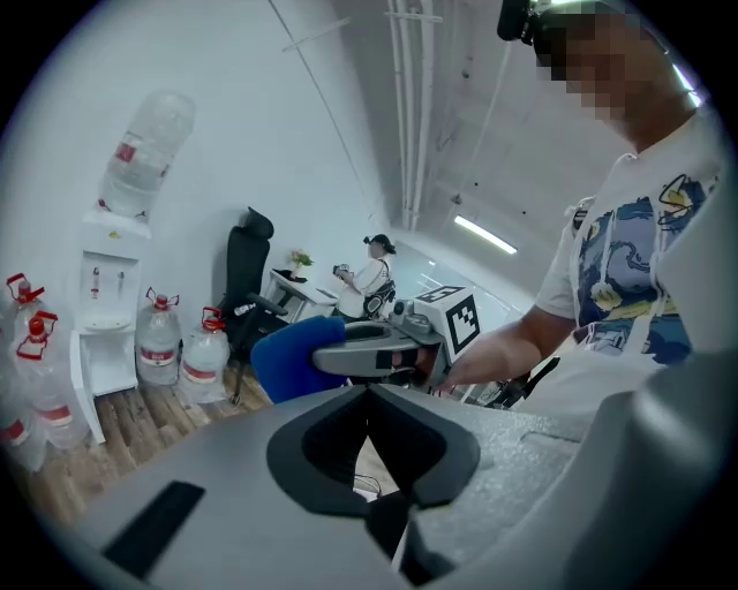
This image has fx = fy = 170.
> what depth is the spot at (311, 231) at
about 5.8 feet
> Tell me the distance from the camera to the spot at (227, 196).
about 2.7 feet
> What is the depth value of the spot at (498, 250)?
about 10.3 feet
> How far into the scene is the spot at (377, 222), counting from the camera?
about 10.6 feet
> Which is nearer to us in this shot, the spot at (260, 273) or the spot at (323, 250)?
the spot at (260, 273)
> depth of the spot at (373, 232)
about 10.8 feet
